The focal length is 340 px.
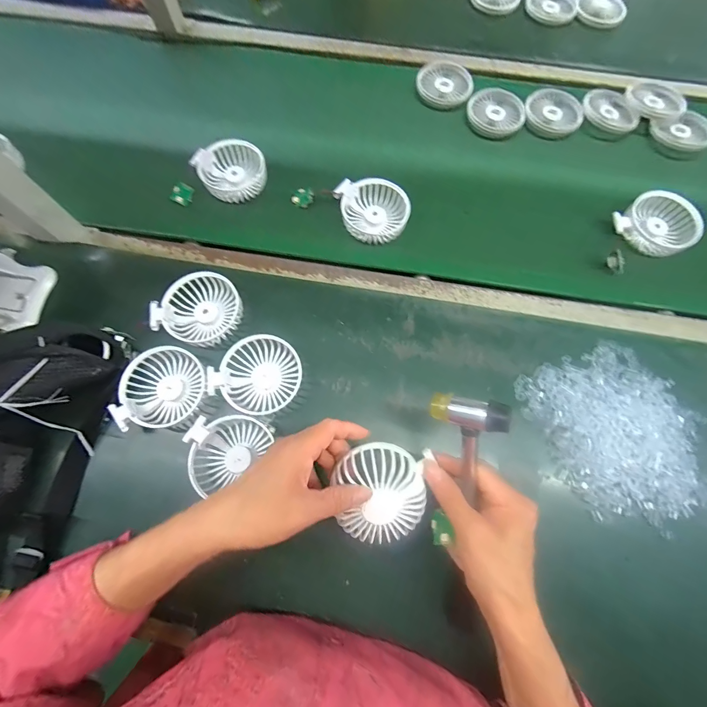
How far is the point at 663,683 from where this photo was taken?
1.128ft

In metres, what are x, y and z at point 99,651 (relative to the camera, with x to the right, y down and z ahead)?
(-0.191, 0.224, 0.258)

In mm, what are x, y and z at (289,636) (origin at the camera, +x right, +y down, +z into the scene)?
(-53, 234, 285)

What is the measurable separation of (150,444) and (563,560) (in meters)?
0.484

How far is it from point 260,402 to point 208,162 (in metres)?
0.355

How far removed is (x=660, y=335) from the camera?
42.8 centimetres

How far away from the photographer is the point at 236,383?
15.55 inches

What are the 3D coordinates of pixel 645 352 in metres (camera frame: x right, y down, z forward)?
(0.357, -0.002, 0.420)

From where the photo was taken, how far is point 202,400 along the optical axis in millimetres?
391

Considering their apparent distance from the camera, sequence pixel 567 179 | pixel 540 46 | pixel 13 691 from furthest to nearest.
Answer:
pixel 540 46, pixel 567 179, pixel 13 691

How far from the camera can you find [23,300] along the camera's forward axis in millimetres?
428

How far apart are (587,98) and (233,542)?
29.88 inches

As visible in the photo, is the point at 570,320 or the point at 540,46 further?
the point at 540,46

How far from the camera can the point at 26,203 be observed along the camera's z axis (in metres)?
0.380

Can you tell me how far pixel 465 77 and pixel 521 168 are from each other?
0.180m

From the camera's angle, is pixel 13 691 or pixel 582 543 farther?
pixel 582 543

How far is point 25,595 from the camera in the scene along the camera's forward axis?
0.249 metres

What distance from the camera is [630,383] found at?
0.403 m

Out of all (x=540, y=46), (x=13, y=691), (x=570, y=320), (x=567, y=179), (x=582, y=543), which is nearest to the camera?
(x=13, y=691)

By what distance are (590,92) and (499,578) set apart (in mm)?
697

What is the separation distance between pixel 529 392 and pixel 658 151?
0.451 metres

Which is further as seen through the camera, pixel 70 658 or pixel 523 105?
pixel 523 105

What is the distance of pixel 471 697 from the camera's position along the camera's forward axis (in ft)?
0.908
